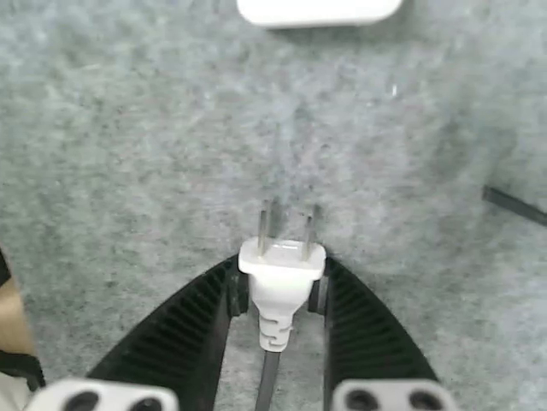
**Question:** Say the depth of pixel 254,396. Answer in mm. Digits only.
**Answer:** 144

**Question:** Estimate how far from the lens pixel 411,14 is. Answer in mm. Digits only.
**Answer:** 82

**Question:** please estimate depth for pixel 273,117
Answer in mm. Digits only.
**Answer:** 95

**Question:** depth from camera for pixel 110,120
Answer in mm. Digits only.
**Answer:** 99

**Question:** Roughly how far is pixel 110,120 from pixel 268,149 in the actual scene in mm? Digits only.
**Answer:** 41

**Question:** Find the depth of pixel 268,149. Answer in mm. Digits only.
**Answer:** 99

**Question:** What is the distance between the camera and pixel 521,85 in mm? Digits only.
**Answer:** 86

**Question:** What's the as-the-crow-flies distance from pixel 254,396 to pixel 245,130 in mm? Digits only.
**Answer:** 102

